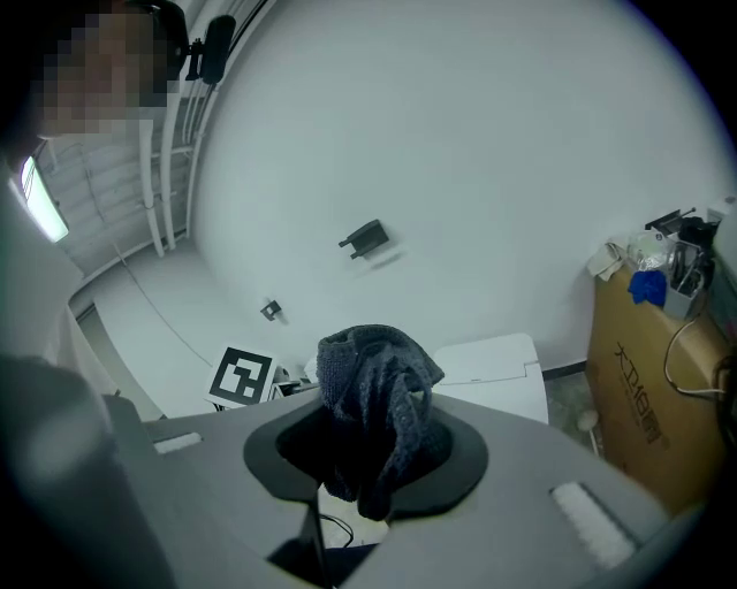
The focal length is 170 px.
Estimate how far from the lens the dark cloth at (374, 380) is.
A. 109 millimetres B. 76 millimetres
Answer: B
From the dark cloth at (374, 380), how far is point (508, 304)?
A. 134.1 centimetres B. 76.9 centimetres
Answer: B
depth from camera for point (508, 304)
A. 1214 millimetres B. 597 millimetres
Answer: B
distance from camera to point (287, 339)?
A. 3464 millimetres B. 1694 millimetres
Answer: B
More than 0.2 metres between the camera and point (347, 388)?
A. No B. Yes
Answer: A
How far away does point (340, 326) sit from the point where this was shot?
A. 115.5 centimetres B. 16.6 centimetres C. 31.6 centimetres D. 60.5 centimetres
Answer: A
